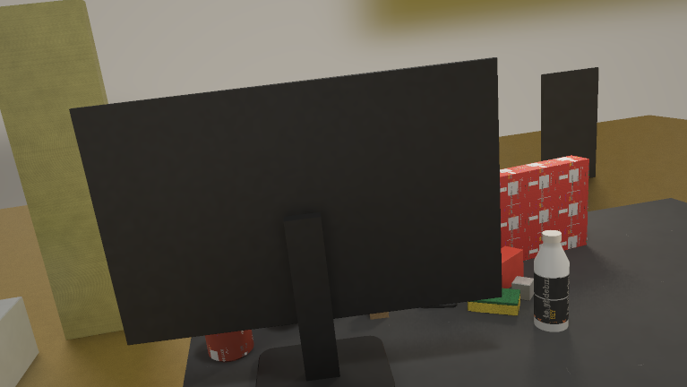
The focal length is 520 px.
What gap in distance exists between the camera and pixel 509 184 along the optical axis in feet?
3.781

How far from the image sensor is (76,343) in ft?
7.609

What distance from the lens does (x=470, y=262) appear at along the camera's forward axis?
2.714ft

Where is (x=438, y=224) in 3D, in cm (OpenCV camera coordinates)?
(14.6, 4.8, 80.6)

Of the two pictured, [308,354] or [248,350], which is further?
[248,350]

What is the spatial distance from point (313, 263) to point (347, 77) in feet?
0.904

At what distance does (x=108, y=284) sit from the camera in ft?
7.646

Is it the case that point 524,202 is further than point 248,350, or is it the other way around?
point 524,202

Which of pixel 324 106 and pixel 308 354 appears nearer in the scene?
pixel 324 106

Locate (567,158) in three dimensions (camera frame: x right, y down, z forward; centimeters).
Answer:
(52.1, -8.2, 123.8)

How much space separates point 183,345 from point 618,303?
1778 millimetres

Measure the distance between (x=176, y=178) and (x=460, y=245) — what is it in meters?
0.444

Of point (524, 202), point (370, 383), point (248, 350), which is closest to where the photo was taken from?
point (370, 383)

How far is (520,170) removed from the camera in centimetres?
117.2

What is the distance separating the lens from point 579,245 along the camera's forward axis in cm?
125.8

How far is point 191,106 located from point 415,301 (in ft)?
1.493

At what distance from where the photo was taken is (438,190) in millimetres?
792

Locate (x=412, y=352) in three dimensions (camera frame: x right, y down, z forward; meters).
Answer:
(0.118, 0.273, 0.894)

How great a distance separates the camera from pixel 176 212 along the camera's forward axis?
76.4 centimetres

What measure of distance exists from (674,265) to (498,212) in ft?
1.838

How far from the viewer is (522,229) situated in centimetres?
119.1

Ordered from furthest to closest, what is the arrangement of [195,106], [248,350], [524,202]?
[524,202] > [248,350] > [195,106]

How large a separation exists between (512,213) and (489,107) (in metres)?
0.469
